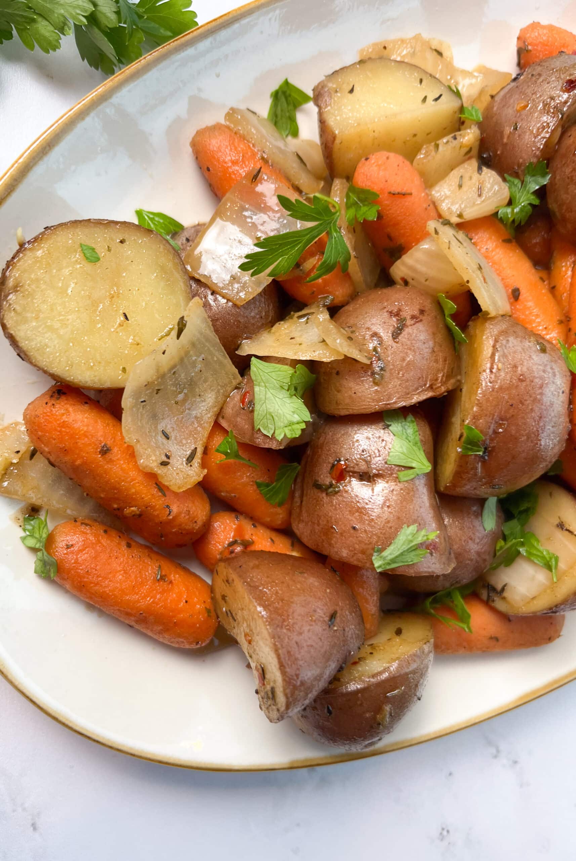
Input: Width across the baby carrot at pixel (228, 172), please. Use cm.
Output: 1.9 cm.
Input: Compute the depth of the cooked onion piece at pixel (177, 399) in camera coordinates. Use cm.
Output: 19.2 cm.
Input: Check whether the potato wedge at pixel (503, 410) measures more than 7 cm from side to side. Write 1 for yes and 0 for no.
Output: 0
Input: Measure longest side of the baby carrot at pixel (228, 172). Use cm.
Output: 6.0 cm.
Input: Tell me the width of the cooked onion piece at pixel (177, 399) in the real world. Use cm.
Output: 2.5 cm.
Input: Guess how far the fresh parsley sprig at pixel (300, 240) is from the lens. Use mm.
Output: 184 mm.
